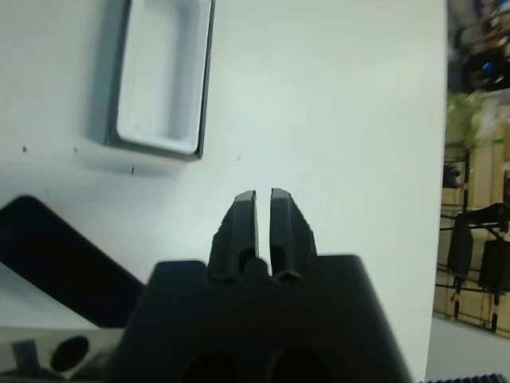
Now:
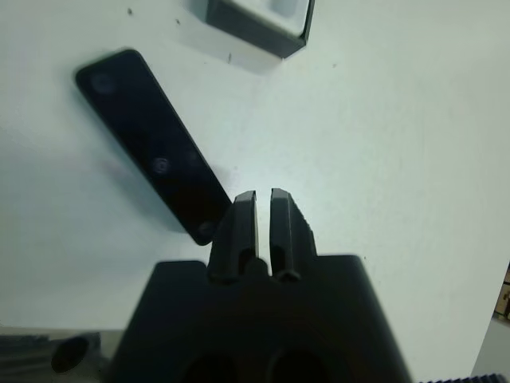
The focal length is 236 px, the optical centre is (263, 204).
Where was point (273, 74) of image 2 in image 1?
[179, 176]
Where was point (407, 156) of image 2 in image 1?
[317, 217]
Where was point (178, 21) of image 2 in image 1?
[75, 149]
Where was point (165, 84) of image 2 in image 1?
[65, 206]
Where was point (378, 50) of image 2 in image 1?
[277, 139]
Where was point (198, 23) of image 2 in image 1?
[97, 147]
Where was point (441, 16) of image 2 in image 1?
[330, 100]
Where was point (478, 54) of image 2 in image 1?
[368, 122]
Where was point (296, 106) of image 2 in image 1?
[205, 198]
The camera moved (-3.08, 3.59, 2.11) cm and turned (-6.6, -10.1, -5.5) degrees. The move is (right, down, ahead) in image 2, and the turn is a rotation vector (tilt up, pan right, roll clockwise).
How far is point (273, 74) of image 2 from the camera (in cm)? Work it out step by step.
Match in image 1: (179, 176)
Lens distortion: small
Without the rotation = (179, 176) rotated by (6.6, 10.1, 5.5) degrees = (226, 144)
Parallax in y = 144 − 74 = 70 px
Pixels from centre = 144 − 204 = -60 px
Depth = (focal length × move down − pixels from centre × move ahead) ÷ parallax = (236 × 3.59 − (-60) × 2.11) ÷ 70 = (847.24 − (-126.6)) ÷ 70 = 973.84 ÷ 70 = 13.9 cm
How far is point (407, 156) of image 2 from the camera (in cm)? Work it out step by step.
Match in image 1: (317, 217)
Lens distortion: small
Without the rotation = (317, 217) rotated by (6.6, 10.1, 5.5) degrees = (363, 197)
Parallax in x = 363 − 407 = -44 px
Pixels from centre = 363 − 263 = 100 px
Depth = (focal length × move right − pixels from centre × move ahead) ÷ parallax = (236 × (-3.08) − 100 × 2.11) ÷ (-44) = (-726.88 − 211) ÷ (-44) = -937.88 ÷ (-44) = 21.3 cm
